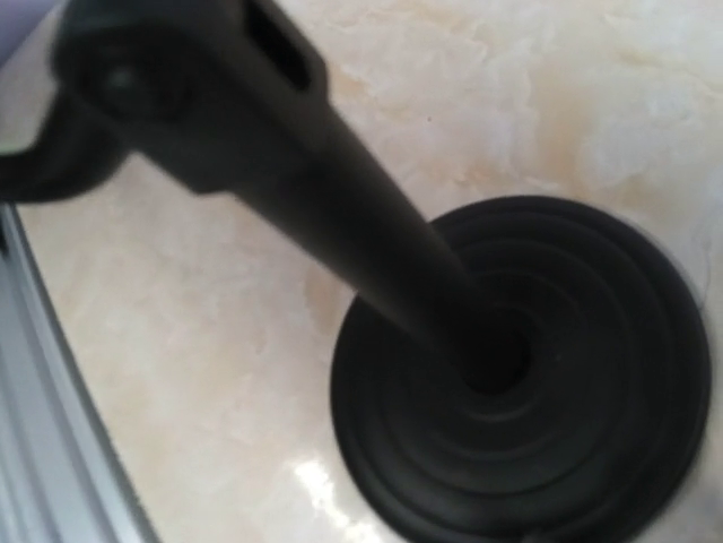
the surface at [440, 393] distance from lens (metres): 0.157
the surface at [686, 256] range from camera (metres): 0.157
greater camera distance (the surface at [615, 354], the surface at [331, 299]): surface at [331, 299]
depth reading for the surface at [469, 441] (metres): 0.148
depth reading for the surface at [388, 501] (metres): 0.156
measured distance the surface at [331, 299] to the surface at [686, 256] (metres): 0.120
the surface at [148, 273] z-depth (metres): 0.266
